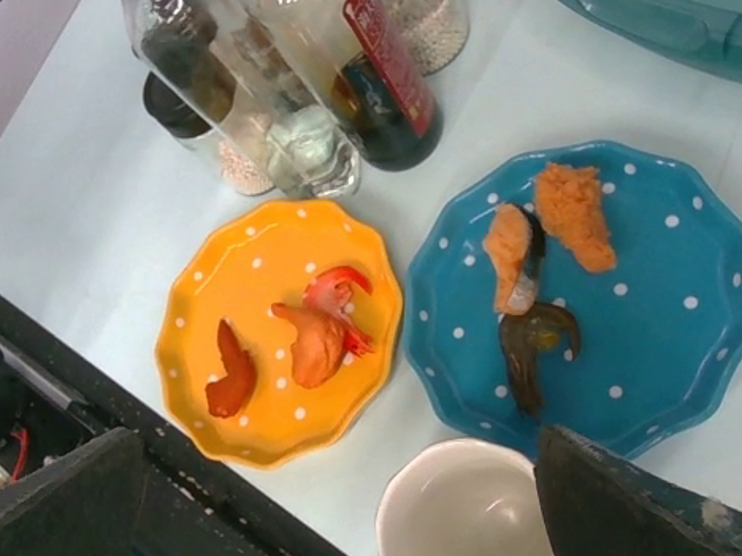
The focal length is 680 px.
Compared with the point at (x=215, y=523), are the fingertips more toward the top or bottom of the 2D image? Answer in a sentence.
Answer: The fingertips are nearer the top of the 2D image than the point at (x=215, y=523).
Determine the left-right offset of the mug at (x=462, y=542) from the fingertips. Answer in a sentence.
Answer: Relative to the jaws, the side-to-side position of the mug at (x=462, y=542) is 6.7 centimetres right.
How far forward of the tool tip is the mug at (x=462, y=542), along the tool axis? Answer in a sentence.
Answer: The mug at (x=462, y=542) lies ahead of the gripper tips, along the gripper axis, by 7.8 centimetres.
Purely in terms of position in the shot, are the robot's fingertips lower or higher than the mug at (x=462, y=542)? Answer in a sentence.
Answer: The robot's fingertips are higher in the shot.
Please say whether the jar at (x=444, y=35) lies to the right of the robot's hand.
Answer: Yes
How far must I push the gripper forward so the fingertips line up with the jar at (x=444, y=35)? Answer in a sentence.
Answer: Depth-wise, along the approach, the jar at (x=444, y=35) lies in front of the fingers by 40.1 centimetres.
